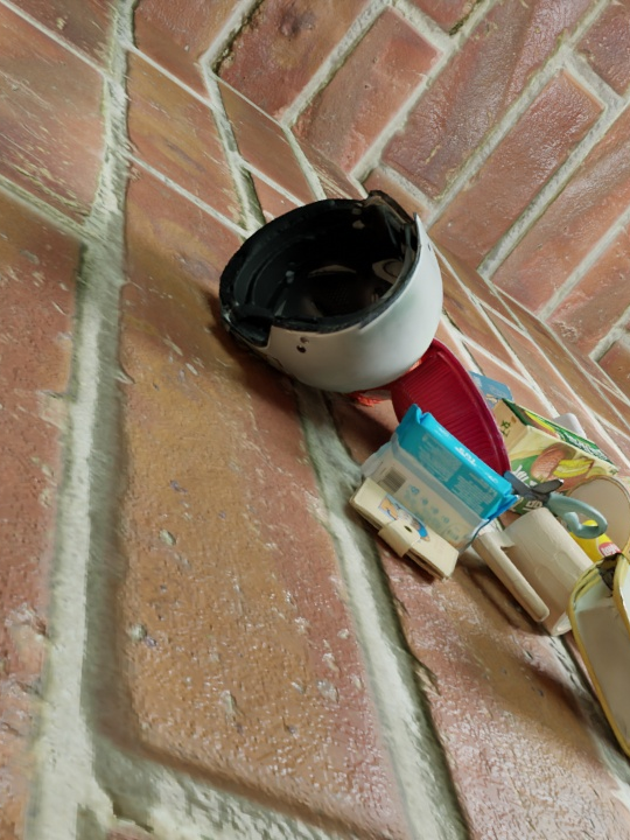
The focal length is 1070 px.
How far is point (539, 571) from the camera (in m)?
1.029
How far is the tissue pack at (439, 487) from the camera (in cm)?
106.0
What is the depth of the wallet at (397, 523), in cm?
99.1
